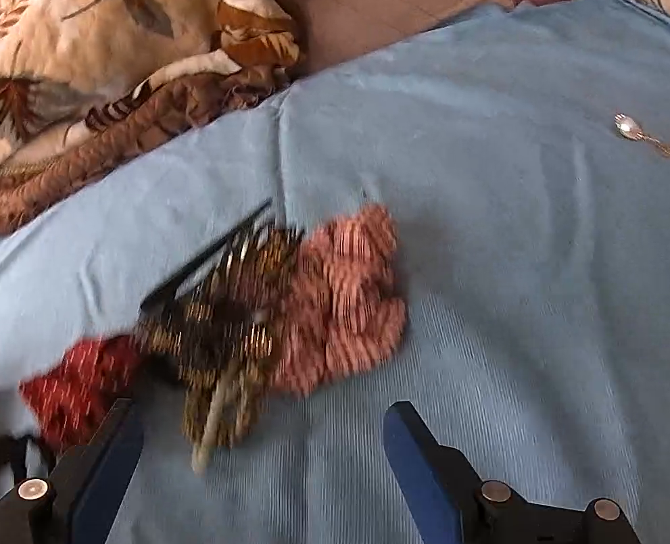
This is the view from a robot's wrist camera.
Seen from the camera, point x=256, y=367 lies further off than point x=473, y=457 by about 3cm.
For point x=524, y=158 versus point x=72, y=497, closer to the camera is point x=72, y=497.
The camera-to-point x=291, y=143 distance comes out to 31cm.
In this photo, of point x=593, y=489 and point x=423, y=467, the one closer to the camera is point x=423, y=467.
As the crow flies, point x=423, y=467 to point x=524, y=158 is 20cm.
